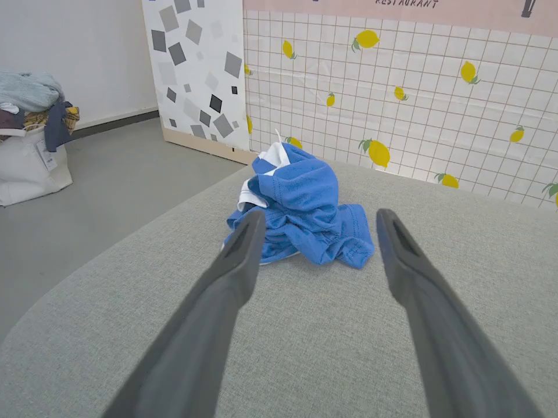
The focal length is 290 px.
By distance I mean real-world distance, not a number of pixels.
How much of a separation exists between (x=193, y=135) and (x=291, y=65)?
0.653m

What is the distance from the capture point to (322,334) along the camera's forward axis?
235mm

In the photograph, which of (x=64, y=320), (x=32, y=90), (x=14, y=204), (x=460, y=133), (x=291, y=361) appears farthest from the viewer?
(x=14, y=204)

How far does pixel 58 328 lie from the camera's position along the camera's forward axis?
0.267 metres

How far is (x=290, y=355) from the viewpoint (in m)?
0.224

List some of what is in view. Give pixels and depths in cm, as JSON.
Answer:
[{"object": "lemon-print wall panel", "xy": [463, 104], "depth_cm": 76.9}]

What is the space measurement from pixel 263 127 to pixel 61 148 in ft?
2.614

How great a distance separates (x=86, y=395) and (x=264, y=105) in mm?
1067

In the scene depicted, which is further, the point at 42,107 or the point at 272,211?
the point at 42,107

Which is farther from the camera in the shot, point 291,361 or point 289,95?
point 289,95

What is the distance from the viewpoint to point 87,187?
122.0cm

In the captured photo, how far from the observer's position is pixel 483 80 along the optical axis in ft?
2.347

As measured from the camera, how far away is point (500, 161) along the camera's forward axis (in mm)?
783

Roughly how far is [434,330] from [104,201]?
4.208 ft

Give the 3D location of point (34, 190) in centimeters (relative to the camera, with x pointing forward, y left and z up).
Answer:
(112.0, 90.8, 7.1)

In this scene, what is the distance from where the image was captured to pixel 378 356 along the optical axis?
216 mm

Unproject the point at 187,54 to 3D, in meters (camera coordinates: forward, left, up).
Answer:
(1.198, 0.383, 0.650)

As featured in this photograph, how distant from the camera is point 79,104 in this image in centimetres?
154.9
